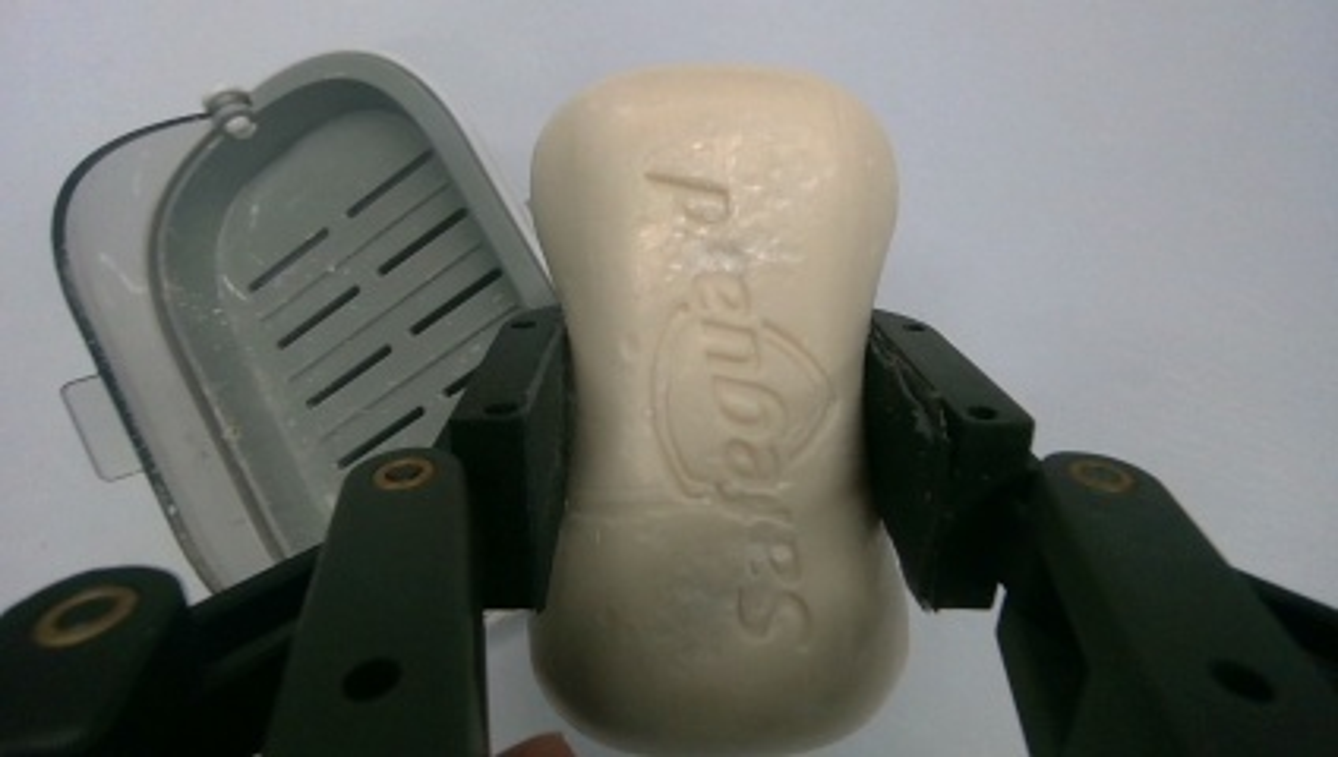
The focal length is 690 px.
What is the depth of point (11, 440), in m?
0.177
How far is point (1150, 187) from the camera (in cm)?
20.3
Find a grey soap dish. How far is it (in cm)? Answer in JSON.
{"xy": [304, 272], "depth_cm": 15.9}
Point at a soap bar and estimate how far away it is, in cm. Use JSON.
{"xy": [717, 635], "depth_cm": 7.9}
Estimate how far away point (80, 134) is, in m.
0.190
